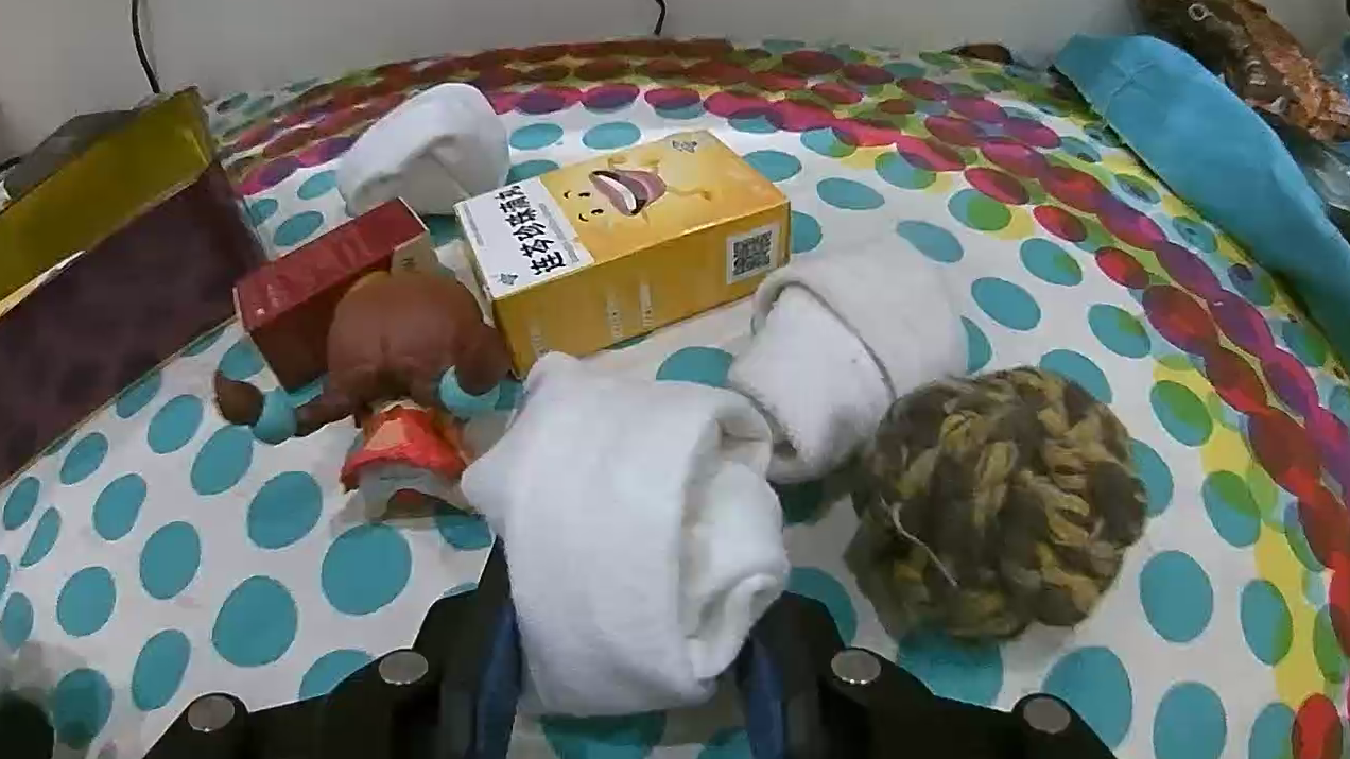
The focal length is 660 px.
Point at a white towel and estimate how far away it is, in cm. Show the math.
Location: (627, 497)
Endpoints: (505, 548), (778, 502)
Span in the image = √((778 − 505)² + (548 − 502)²) = 277 px
Real span ≈ 4.2 cm
Depth = focal length × real span ÷ span in the image = 660 × 4.2 ÷ 277 = 10.0 cm
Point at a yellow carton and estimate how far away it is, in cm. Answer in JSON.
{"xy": [598, 252], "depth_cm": 16.4}
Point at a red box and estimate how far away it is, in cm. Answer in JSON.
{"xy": [286, 305], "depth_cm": 16.7}
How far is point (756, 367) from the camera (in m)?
0.14
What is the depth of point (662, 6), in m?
0.33
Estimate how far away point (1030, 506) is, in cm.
8.9
